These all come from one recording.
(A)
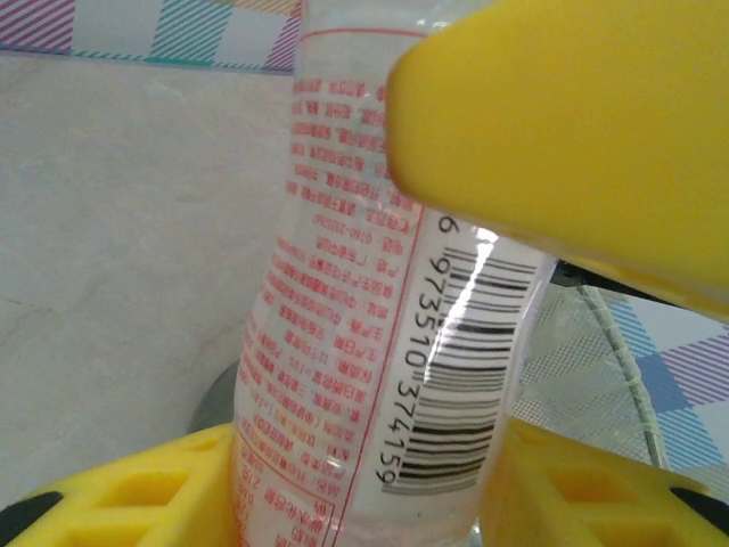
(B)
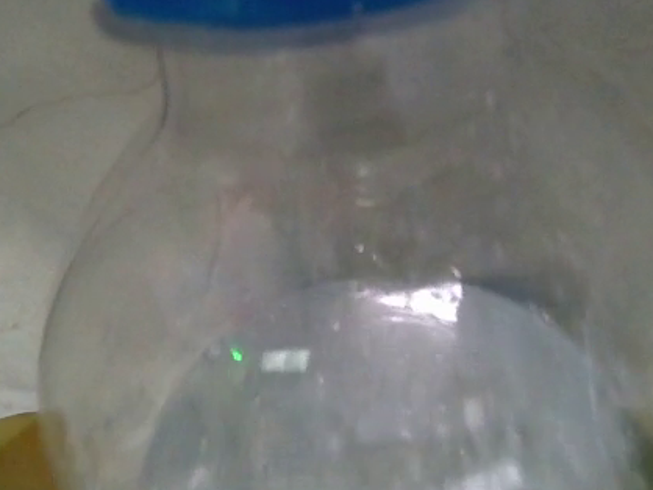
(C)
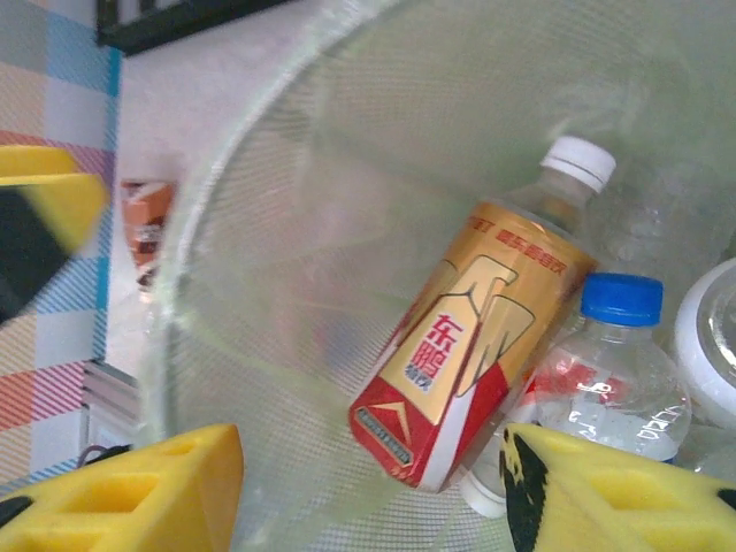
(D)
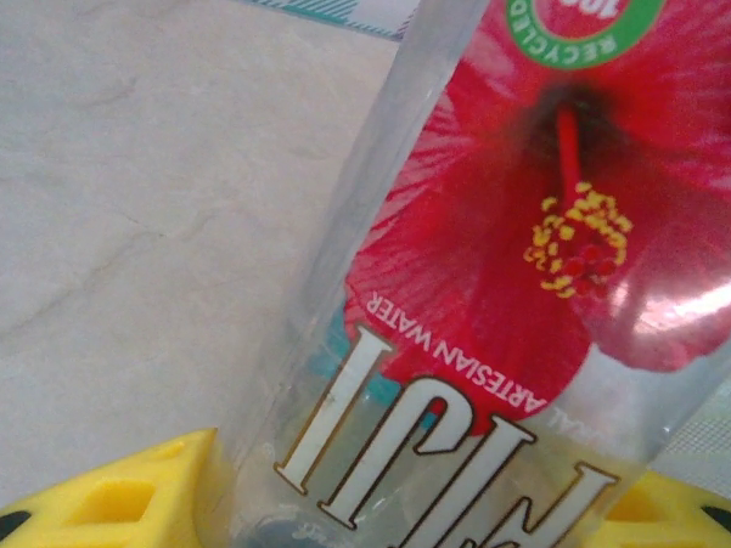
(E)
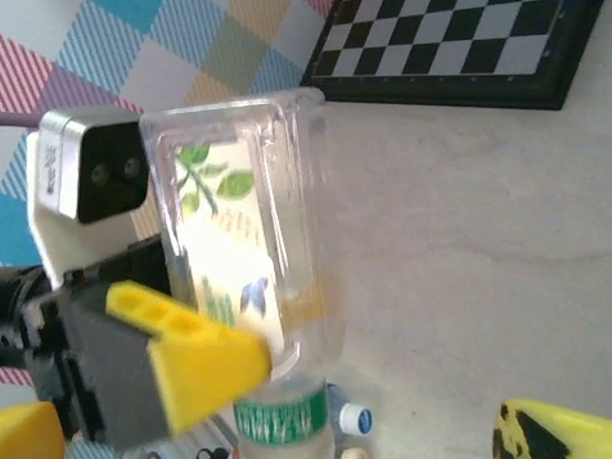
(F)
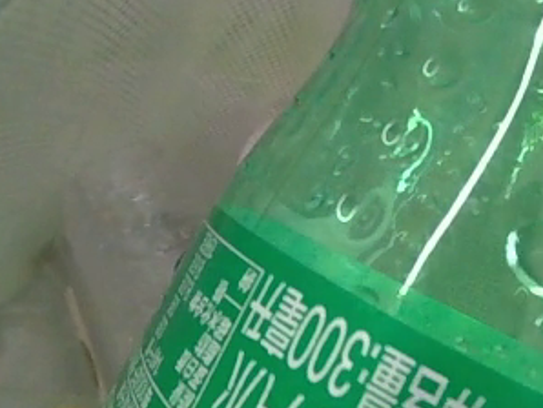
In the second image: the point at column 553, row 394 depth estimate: 0.079 metres.
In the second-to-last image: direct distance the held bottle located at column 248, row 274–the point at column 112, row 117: 0.086 metres.
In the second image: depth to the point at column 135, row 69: 0.078 metres.
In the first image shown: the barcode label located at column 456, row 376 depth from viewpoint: 0.066 metres.
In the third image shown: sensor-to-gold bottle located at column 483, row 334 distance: 0.203 metres.
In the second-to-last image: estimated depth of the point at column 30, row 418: 0.079 metres.
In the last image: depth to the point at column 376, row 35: 0.070 metres.
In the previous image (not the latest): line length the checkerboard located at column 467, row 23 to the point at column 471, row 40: 0.025 metres.
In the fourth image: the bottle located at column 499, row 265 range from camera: 0.058 metres.
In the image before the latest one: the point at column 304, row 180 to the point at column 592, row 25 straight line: 0.485 metres.
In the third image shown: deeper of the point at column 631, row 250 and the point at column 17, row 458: The point at column 17, row 458.
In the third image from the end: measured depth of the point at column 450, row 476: 0.061 metres.
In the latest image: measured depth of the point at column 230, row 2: 0.214 metres.
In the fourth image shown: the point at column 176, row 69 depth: 0.455 metres.
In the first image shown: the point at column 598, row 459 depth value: 0.071 metres.
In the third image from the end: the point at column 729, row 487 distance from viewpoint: 0.641 metres.
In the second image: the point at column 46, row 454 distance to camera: 0.089 metres.
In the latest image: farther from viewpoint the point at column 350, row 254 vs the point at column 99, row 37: The point at column 99, row 37.
